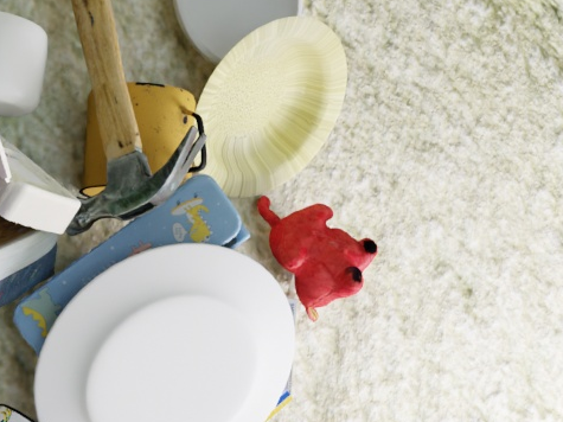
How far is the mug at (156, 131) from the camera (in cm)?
95.7
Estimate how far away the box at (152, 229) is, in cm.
94.1
